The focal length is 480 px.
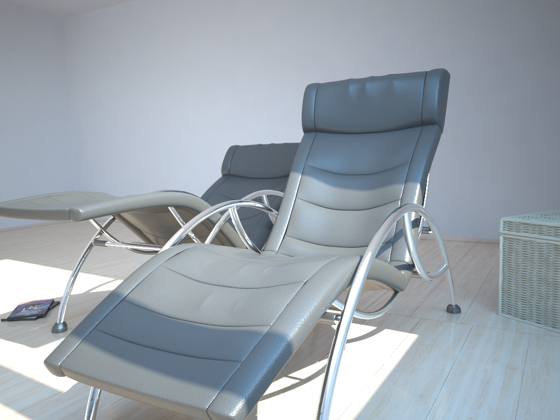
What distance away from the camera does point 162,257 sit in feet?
5.34

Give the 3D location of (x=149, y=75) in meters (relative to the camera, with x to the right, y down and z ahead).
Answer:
(-1.71, -1.75, 6.33)

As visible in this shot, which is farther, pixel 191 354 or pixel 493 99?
pixel 493 99

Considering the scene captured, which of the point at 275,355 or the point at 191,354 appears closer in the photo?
the point at 275,355

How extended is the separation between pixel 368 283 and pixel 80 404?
1.12 m

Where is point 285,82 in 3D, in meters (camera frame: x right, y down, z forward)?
(0.06, -1.40, 5.34)

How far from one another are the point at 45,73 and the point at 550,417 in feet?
23.5

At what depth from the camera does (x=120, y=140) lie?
672 cm

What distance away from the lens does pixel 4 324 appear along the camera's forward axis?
104 inches

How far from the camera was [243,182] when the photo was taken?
343 centimetres

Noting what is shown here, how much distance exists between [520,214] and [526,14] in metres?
1.71

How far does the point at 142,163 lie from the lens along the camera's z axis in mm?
6560

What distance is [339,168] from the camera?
2389mm

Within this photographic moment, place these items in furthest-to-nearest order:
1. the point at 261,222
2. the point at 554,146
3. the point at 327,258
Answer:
the point at 554,146 > the point at 261,222 > the point at 327,258

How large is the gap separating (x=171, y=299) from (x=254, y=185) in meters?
2.00

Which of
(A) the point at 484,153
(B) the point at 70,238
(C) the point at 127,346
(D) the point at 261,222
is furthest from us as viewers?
(B) the point at 70,238

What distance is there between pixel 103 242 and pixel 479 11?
3.74 metres

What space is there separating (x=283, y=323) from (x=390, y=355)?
1.06m

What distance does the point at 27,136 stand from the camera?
6.59m

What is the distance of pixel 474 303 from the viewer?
2714 mm

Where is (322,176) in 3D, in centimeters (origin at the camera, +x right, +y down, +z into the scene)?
(21, -16, 238)

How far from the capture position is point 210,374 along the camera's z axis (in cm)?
109

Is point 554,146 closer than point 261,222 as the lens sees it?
No
